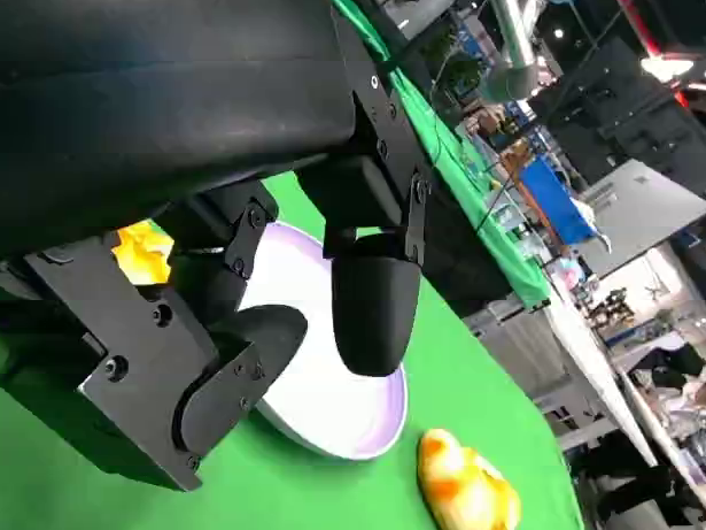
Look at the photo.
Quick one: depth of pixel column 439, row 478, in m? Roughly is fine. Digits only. 0.36
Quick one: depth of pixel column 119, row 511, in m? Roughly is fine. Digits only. 0.19
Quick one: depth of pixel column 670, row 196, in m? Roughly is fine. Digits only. 1.39
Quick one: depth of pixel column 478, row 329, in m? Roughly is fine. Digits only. 1.19
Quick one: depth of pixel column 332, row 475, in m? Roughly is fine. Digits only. 0.30
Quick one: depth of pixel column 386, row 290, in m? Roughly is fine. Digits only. 0.14
